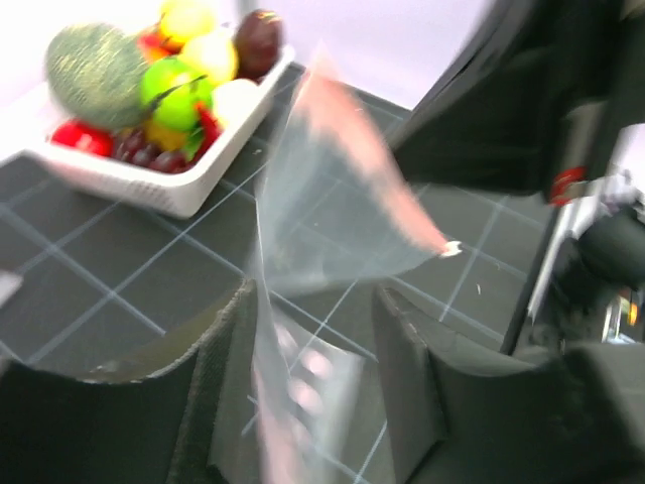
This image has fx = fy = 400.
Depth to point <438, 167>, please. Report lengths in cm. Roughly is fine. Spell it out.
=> Nineteen centimetres.
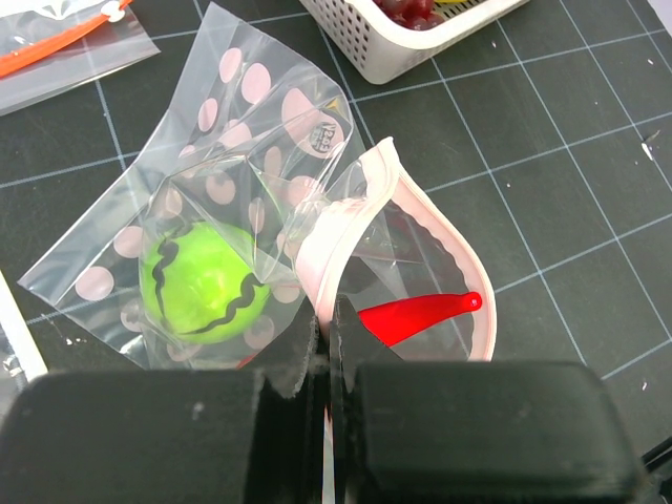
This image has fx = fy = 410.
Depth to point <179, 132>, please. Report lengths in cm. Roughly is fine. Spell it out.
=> Thirty-five centimetres.
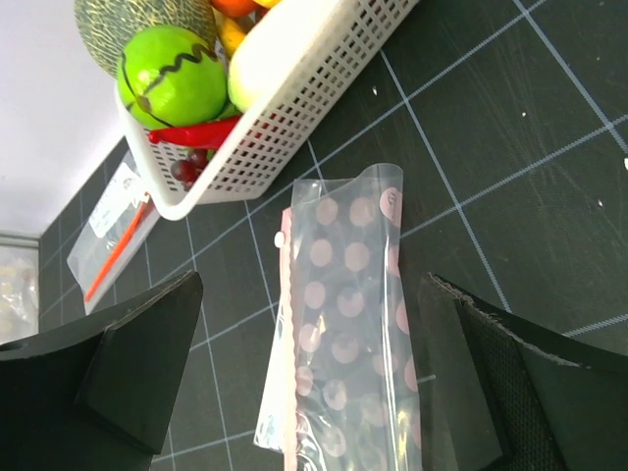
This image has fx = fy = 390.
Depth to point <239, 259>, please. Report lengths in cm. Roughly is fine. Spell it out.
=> Forty-three centimetres.
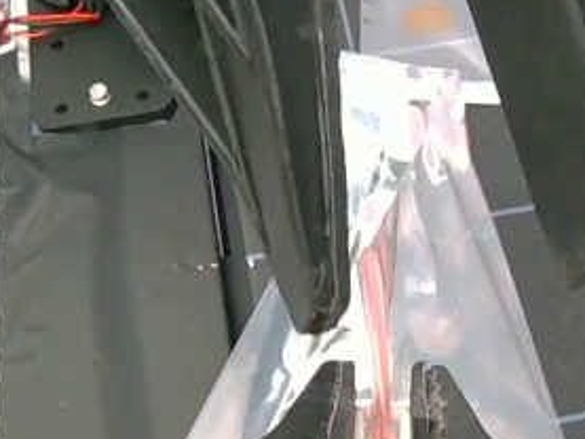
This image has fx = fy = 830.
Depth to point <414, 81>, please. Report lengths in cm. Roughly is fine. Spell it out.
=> Forty-two centimetres.
